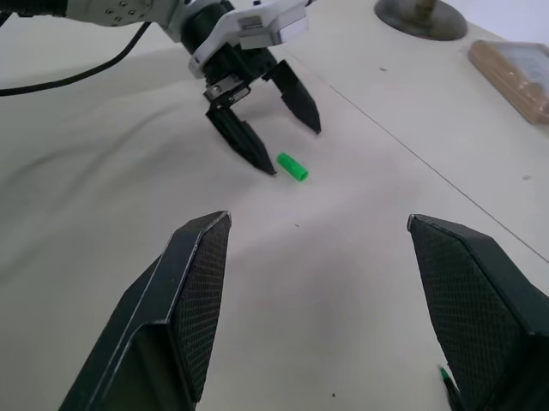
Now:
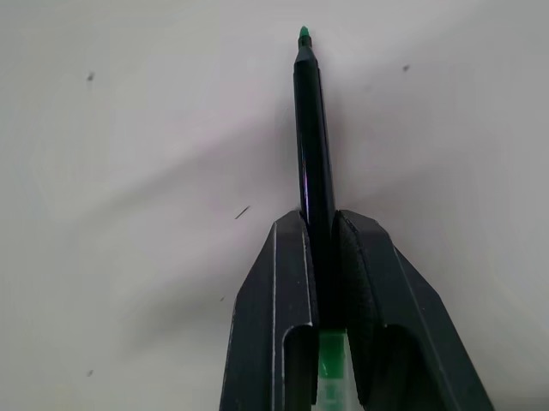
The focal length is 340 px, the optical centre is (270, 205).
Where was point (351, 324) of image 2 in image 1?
on the gripper
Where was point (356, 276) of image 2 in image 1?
on the gripper
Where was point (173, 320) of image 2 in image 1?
out of view
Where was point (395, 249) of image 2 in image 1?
on the gripper
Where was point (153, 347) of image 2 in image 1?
out of view
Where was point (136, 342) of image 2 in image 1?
out of view
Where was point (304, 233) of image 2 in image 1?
on the gripper
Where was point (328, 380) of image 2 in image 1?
out of view
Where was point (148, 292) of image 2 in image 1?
out of view
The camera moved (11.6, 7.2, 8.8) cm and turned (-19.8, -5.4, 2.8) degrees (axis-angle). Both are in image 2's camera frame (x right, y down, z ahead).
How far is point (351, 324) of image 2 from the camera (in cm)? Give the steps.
Same point in image 1: it moves with the camera, so can't triangulate
Depth ≈ 7.5 cm
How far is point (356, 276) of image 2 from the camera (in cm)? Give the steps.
Same point in image 1: it moves with the camera, so can't triangulate
Depth ≈ 7.1 cm
